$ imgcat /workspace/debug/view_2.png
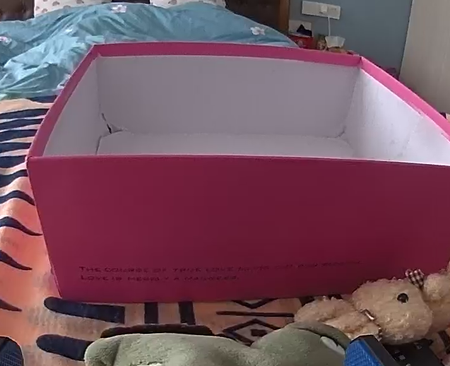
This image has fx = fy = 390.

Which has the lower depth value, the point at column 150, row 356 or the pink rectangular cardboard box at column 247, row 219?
the point at column 150, row 356
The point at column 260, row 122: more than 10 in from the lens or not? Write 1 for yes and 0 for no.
1
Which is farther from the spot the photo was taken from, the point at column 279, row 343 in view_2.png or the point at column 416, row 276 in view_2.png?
the point at column 416, row 276 in view_2.png
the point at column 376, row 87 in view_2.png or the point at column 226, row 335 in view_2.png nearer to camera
the point at column 226, row 335 in view_2.png
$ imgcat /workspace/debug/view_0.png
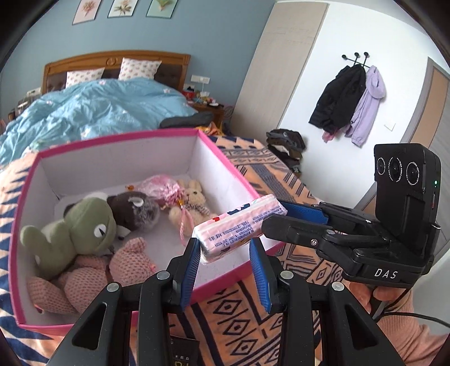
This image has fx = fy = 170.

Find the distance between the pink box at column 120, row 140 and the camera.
about 8.7 in
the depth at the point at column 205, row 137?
about 10.8 in
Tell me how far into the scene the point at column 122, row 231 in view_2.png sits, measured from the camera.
about 7.9 in
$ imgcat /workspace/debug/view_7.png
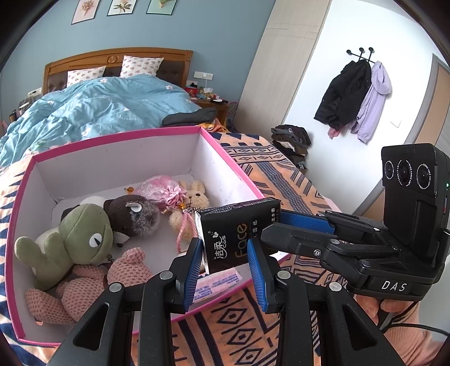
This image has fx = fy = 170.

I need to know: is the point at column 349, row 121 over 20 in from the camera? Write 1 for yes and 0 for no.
1
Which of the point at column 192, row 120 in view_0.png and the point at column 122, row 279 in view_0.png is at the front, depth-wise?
the point at column 122, row 279 in view_0.png
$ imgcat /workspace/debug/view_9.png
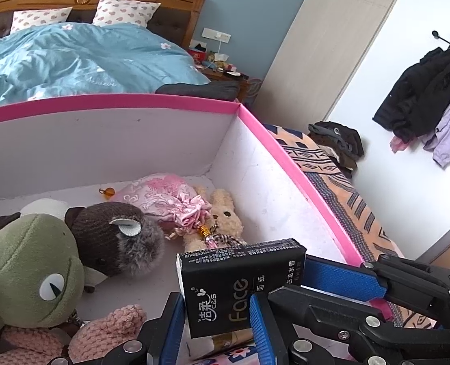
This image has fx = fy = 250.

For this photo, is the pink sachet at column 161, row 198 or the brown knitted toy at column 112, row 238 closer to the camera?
the brown knitted toy
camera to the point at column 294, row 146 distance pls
about 20.1 in
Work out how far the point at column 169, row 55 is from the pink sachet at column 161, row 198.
about 50.4 in
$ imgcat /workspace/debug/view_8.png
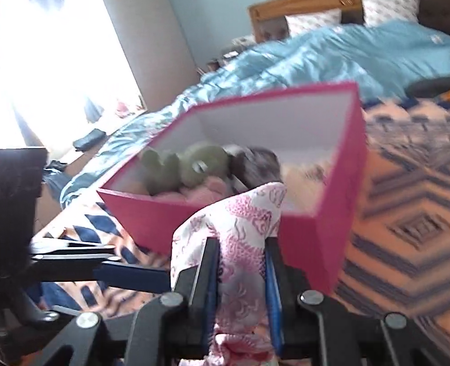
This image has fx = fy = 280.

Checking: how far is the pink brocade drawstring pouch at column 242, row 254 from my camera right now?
about 4.3 in
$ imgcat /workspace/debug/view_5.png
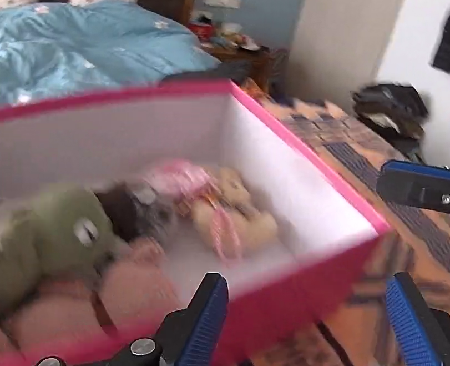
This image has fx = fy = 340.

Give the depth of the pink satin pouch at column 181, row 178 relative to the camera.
about 12.5 in
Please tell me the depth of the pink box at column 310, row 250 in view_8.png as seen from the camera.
about 7.4 in
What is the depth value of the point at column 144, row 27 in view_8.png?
about 94.5 in
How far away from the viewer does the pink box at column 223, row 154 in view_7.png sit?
about 9.3 in
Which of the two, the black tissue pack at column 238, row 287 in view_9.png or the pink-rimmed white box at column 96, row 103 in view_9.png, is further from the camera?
the pink-rimmed white box
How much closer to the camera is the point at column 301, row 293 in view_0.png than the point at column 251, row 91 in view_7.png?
74.7 in
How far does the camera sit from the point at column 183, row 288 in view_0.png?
about 2.8 in
